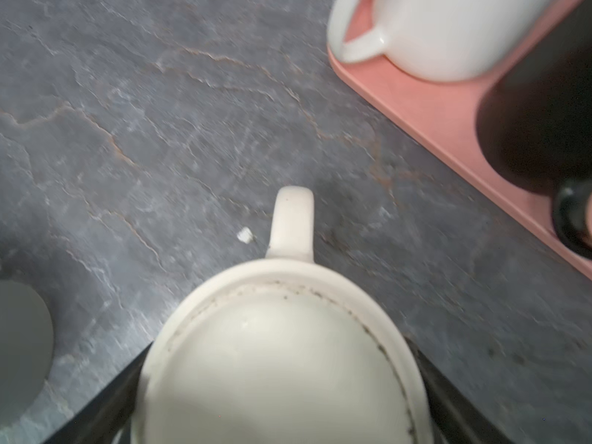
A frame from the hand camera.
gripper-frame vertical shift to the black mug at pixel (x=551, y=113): Up: 7.4 cm.
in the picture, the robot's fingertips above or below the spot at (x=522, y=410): Above.
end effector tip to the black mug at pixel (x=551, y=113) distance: 16.2 cm.
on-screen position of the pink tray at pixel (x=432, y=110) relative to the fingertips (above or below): Above.
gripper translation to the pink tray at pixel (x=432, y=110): Right: 10.3 cm, up: 7.0 cm and forward: 11.3 cm.
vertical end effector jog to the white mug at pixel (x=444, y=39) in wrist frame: Up: 10.6 cm.
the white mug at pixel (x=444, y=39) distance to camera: 13.8 cm.
